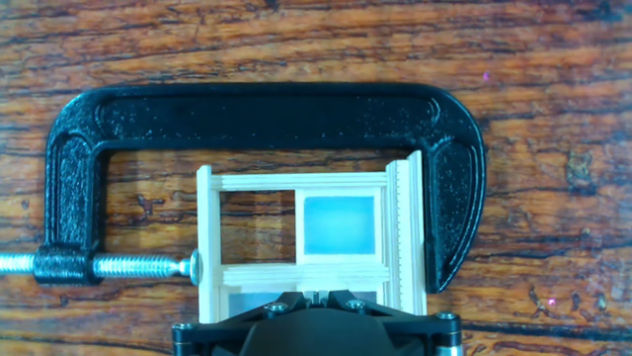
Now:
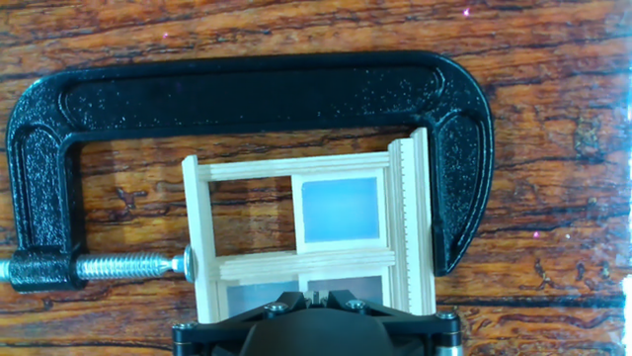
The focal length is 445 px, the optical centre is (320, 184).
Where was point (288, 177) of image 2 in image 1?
[293, 192]
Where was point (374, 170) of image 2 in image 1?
[372, 189]
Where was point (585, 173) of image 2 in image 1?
[577, 204]
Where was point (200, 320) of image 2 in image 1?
[201, 321]
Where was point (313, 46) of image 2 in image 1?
[323, 78]
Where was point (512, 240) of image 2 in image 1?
[505, 266]
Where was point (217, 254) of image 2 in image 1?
[222, 262]
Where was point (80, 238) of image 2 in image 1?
[99, 237]
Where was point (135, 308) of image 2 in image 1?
[143, 310]
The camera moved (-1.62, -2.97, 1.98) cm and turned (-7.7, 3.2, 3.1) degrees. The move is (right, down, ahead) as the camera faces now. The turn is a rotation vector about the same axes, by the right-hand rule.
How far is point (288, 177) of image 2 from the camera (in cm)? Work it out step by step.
Same point in image 1: (293, 192)
Lens distortion: small
With the camera's turn undone = (293, 192) rotated by (7.7, -3.2, -3.1) degrees = (267, 134)
Shift in y = 134 - 177 = -43 px
Pixels from centre = 134 - 184 = -50 px
Depth = (focal length * move down - pixels from centre * move ahead) / shift = (445 * (-2.97) - (-50) * 1.98) / (-43) = (-1321.65 - (-99)) / (-43) = -1222.65 / (-43) = 28.4 cm
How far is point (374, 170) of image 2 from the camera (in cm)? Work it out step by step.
Same point in image 1: (372, 189)
Lens distortion: small
With the camera's turn undone = (372, 189) rotated by (7.7, -3.2, -3.1) degrees = (346, 127)
Shift in y = 127 - 170 = -43 px
Pixels from centre = 127 - 184 = -57 px
Depth = (focal length * move down - pixels from centre * move ahead) / shift = (445 * (-2.97) - (-57) * 1.98) / (-43) = (-1321.65 - (-112.86)) / (-43) = -1208.79 / (-43) = 28.1 cm
